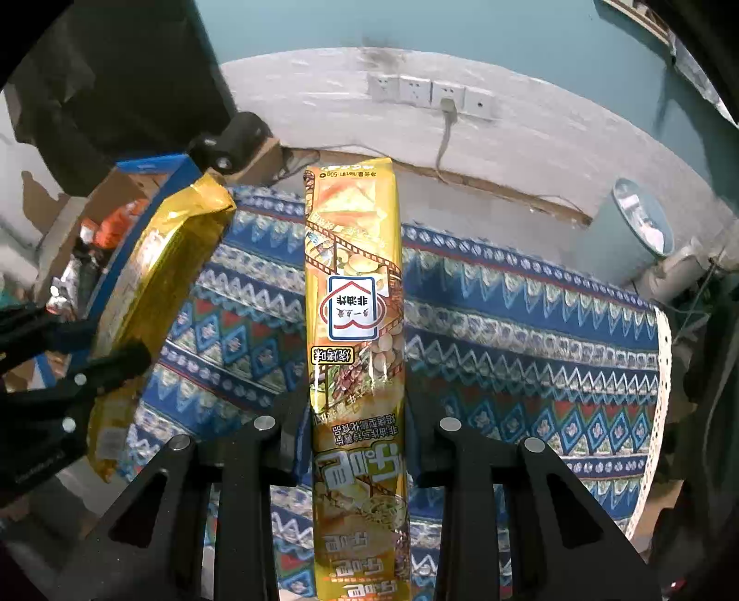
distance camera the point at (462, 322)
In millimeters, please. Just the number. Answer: 266
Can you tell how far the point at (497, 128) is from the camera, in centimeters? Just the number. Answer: 59.3
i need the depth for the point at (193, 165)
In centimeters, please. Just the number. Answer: 24.9
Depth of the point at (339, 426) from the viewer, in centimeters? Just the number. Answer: 9.0
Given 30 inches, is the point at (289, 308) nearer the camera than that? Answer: Yes.
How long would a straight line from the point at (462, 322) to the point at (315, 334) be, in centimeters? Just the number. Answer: 20.5
